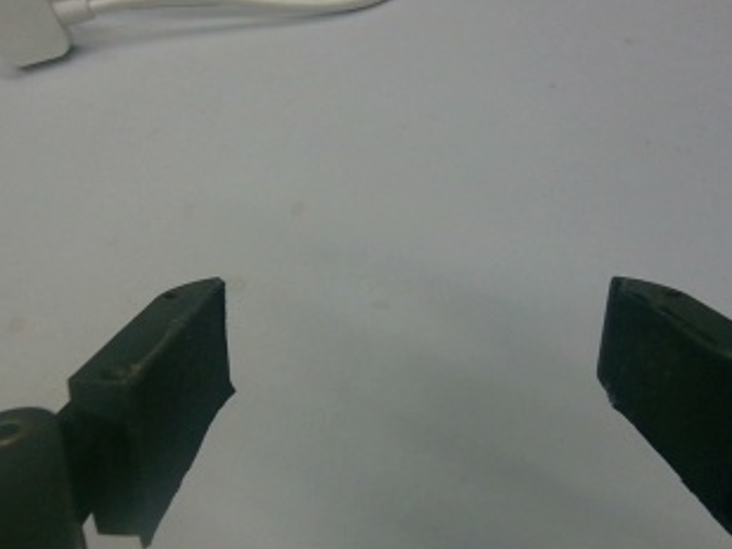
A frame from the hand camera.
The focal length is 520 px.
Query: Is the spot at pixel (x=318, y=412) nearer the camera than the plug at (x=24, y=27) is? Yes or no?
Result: yes
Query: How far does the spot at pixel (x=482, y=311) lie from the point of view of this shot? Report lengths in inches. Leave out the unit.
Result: 7.6
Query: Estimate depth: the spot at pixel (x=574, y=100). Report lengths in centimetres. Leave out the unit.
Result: 24.0
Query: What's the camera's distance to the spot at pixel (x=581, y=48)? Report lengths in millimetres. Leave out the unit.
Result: 257
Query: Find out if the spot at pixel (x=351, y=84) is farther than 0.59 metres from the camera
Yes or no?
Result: no
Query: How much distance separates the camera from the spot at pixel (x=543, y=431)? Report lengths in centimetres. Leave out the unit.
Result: 17.0
